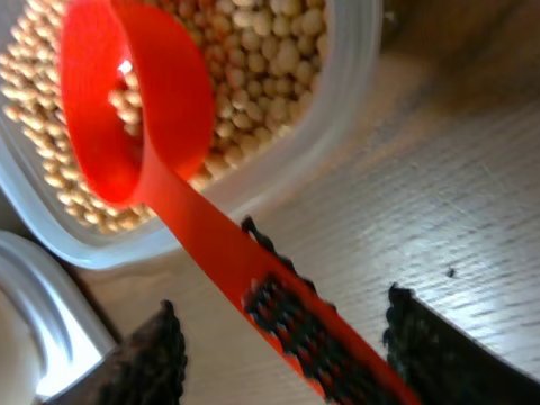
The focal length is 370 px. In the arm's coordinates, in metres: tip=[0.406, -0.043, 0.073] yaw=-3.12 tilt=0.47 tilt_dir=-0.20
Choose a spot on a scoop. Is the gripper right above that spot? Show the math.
Scoop: at (125, 173)
Where the gripper would land: (357, 221)
Error right in the picture ≈ -0.067 m
Error up in the picture ≈ 0.031 m
Picture right, in the arm's axes = (cos(yaw), sin(yaw)) = (cos(-3.12), sin(-3.12)) = (-1.000, -0.022)
Picture up, in the arm's axes = (-sin(yaw), cos(yaw)) = (0.022, -1.000)
Move = error right × picture right + error up × picture up = -0.067 × (-1.000, -0.022) + 0.031 × (0.022, -1.000) = (0.068, -0.030) m
Goal = tip + move = (0.406, -0.043) + (0.068, -0.030) = (0.474, -0.073) m
Distance to move = √(0.068² + (-0.030)²) = 0.074 m
Lined up (within 0.02 m)? 0.074 ≥ 0.02, so no
